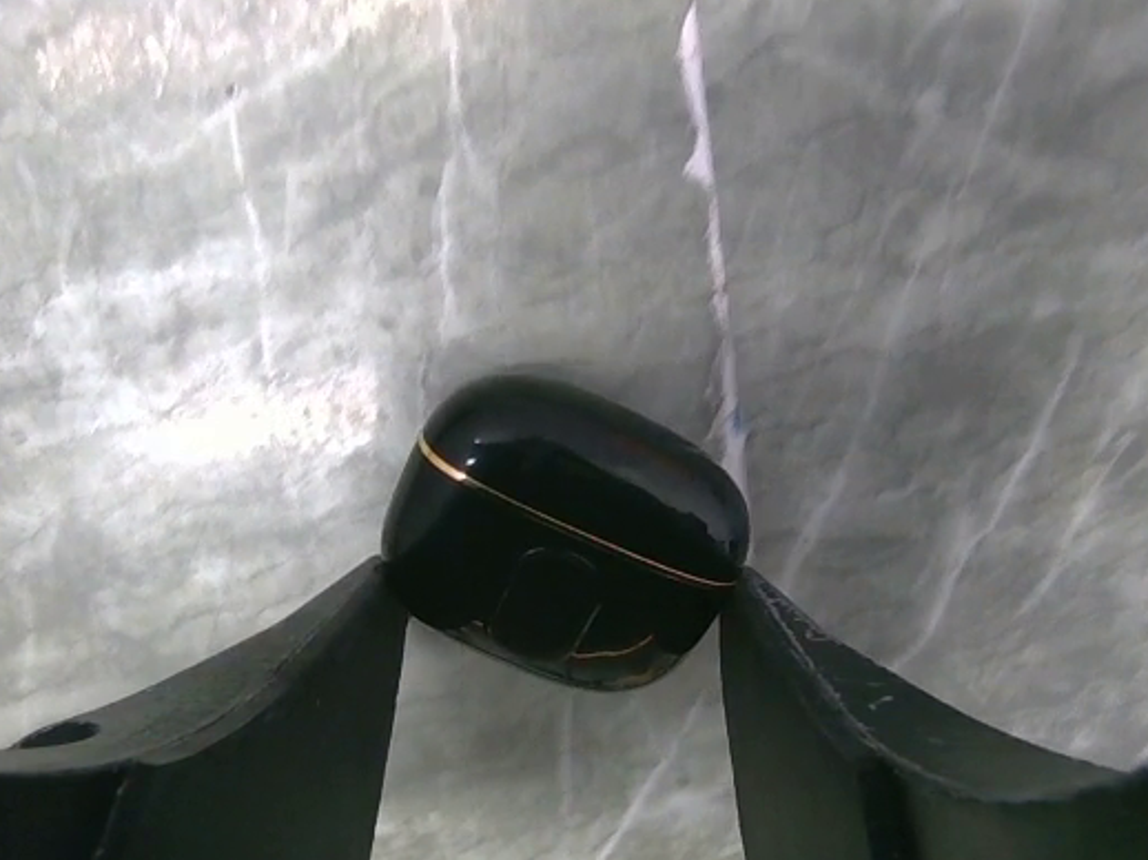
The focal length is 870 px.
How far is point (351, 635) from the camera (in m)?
0.109
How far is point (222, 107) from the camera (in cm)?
12.3
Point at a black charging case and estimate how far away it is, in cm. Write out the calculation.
Pixel: (568, 537)
Endpoints: (408, 460), (718, 608)
Size in pixels = sqrt((718 - 408)**2 + (608 - 460)**2) = 344 px
Physical size ~ 5.0 cm
Distance = focal length * physical size / size in pixels = 870 * 5.0 / 344 = 12.6 cm
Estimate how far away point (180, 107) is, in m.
0.123
